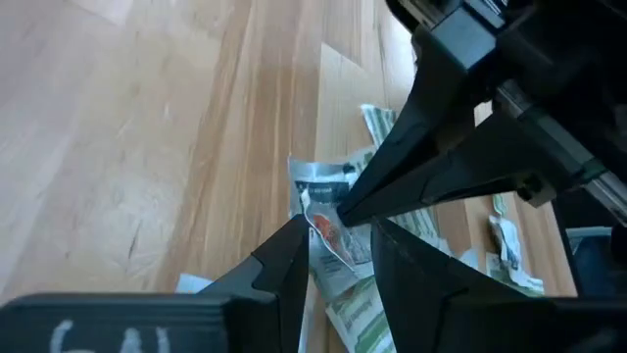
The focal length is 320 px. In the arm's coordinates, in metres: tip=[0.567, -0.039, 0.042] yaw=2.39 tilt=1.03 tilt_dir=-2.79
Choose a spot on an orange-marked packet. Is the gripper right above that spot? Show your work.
Orange-marked packet: pixel (328, 235)
Spot straight below the gripper: (312, 248)
Offset right in the image ≈ 0.007 m
Offset up in the image ≈ 0.006 m
Image right, in the arm's axes = (cos(yaw), sin(yaw)) = (cos(2.39), sin(2.39)) = (-0.731, 0.683)
Image up, in the arm's axes = (-sin(yaw), cos(yaw)) = (-0.683, -0.731)
Move = offset right × image right + offset up × image up = 0.007 × (-0.731, 0.683) + 0.006 × (-0.683, -0.731) = (-0.009, 0.000) m
New position = tip + move = (0.567, -0.039) + (-0.009, 0.000) = (0.558, -0.039) m
Distance to move = √((-0.009)² + 0.000²) = 0.009 m
Lined up (within 0.02 m)? 0.009 < 0.02, so yes
